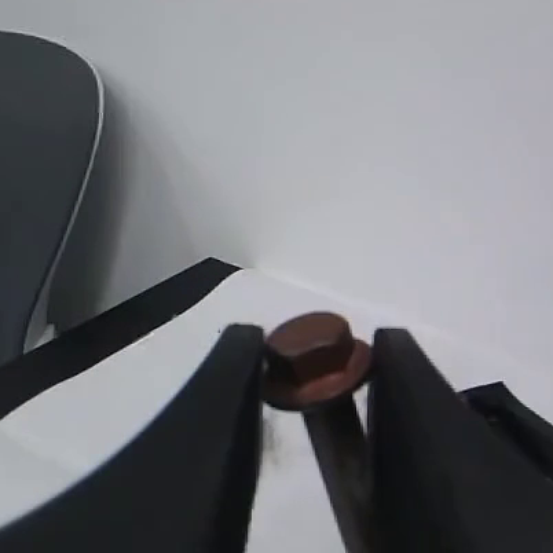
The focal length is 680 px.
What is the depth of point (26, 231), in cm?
89.4
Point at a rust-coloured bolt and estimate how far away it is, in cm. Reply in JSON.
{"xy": [315, 359], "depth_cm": 10.7}
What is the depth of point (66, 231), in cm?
87.3
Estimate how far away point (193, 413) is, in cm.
8.5
